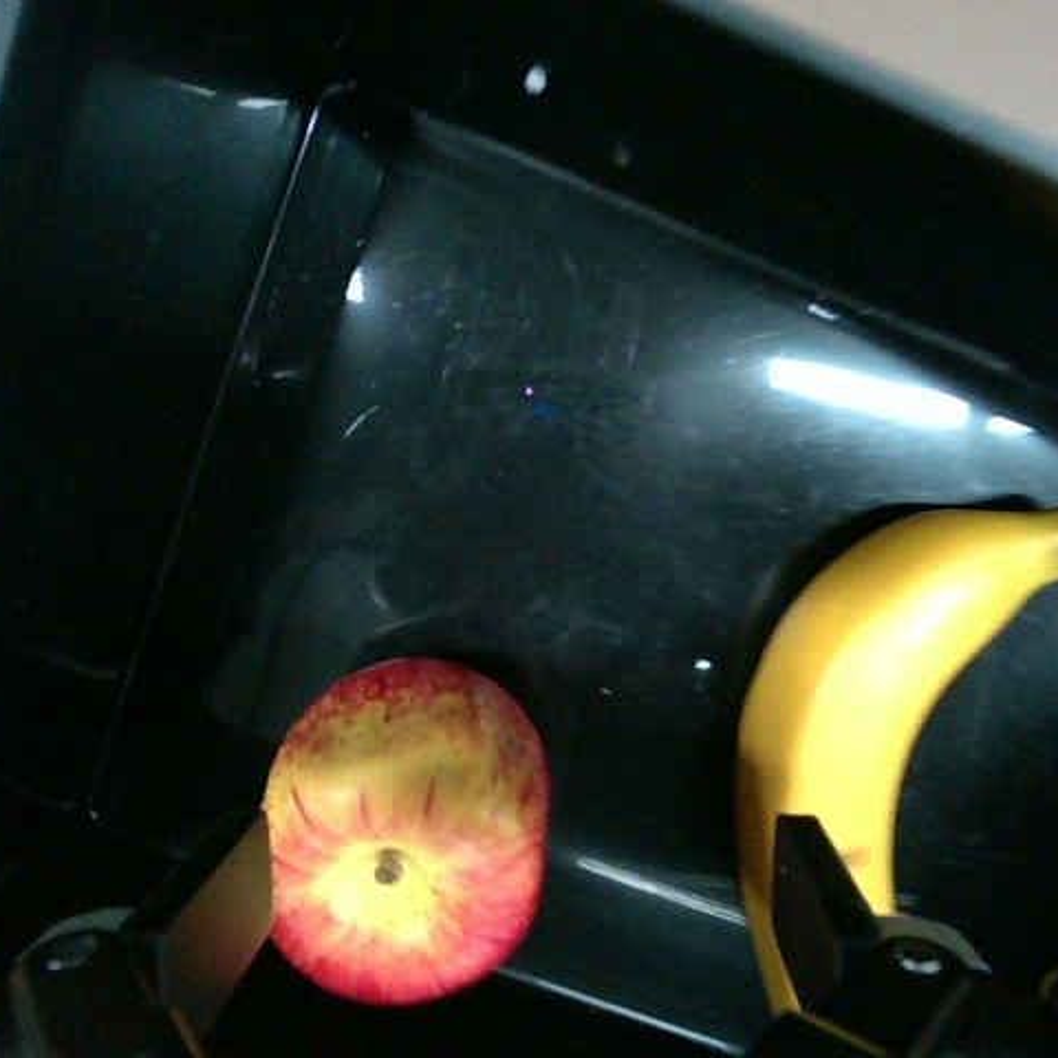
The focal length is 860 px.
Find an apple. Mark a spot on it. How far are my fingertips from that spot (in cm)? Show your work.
Where the fingertips would meet: pixel (522, 861), depth ~ 16.4 cm
Apple: pixel (408, 781), depth ~ 17.9 cm
Ahead = object depth - fingertip depth = 17.9 - 16.4 = 1.5 cm
Right of the fingertips ~ -2.5 cm
Down from the fingertips ~ -1.1 cm
Distance = sqrt(ahead**2 + right**2 + down**2) = sqrt(1.5**2 + (-2.5)**2 + (-1.1)**2) = 3.1 cm
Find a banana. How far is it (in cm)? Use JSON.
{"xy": [880, 633], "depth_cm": 20.0}
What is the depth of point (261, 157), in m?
0.201
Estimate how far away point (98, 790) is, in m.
0.245
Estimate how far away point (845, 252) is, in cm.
19.4
